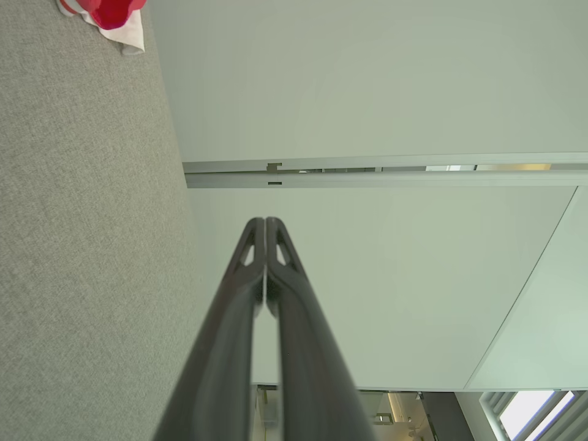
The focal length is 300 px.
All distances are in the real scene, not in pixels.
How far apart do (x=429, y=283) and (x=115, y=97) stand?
92.8 cm

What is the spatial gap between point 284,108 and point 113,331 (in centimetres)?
56.1

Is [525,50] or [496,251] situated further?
[496,251]

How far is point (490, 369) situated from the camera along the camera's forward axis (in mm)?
1119

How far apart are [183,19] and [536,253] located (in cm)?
103.6

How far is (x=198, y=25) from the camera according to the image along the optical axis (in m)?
0.564

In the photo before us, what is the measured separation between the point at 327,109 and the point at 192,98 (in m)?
0.304

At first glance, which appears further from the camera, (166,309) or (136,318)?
(166,309)

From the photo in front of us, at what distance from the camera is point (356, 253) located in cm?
87.6

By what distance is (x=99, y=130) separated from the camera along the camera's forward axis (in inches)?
8.39

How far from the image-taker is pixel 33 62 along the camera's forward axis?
15.3cm

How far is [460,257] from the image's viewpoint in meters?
0.877

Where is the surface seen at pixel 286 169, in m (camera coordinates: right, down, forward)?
(-0.019, -0.127, 0.743)

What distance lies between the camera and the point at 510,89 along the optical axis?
647 mm

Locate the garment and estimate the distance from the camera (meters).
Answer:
[112, 16], 0.202 meters

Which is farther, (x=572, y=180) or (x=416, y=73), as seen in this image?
(x=572, y=180)

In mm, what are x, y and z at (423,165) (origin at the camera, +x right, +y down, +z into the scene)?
(303, -131, 740)

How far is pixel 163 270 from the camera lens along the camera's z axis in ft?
1.068
